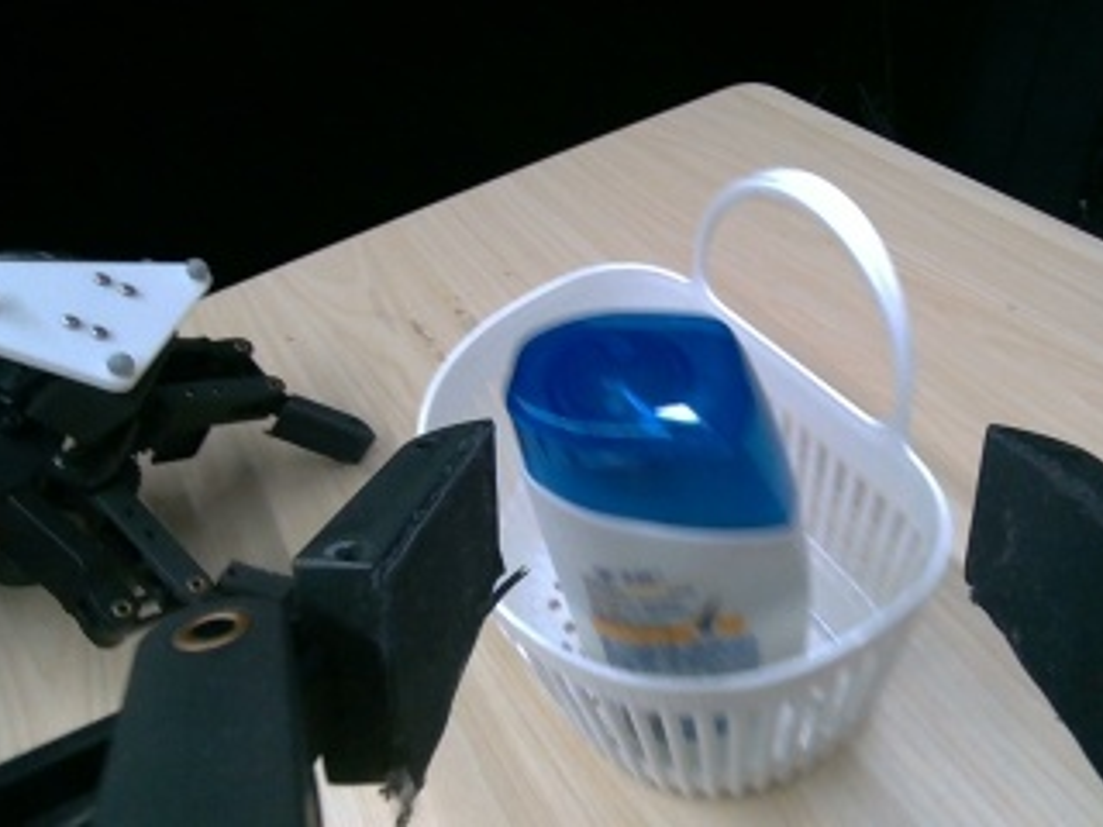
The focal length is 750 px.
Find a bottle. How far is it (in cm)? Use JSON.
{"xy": [660, 480], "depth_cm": 13.2}
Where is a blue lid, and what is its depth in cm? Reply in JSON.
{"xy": [642, 422], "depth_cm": 13.1}
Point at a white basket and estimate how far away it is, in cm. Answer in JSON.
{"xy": [725, 732], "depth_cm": 18.8}
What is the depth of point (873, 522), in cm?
21.8
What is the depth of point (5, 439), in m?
0.234
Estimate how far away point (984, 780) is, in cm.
23.7
